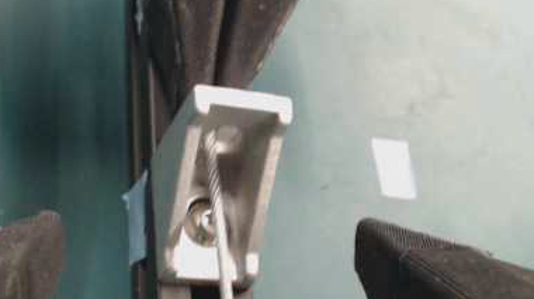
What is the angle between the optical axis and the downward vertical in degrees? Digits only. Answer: 37
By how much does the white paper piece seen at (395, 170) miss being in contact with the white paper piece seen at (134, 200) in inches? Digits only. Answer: 3.0
